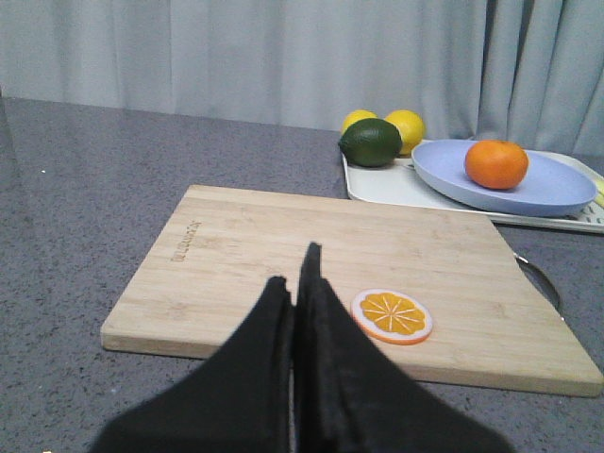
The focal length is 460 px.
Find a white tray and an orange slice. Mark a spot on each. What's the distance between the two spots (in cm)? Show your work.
White tray: pixel (394, 184), depth ~ 60.6 cm
Orange slice: pixel (391, 316), depth ~ 33.1 cm
Gap across the image ~ 12.1 cm
Depth gap = 60.6 - 33.1 = 27.5 cm
Straight-line distance = sqrt(gap across the image**2 + depth gap**2) = sqrt(12.1**2 + 27.5**2) = 30.0 cm
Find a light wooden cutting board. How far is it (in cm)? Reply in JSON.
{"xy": [500, 337], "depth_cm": 32.9}
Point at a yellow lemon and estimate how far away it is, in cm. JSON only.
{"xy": [410, 125], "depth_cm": 68.0}
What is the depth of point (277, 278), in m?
0.12
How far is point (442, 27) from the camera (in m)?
0.73
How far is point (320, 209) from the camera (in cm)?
48.2
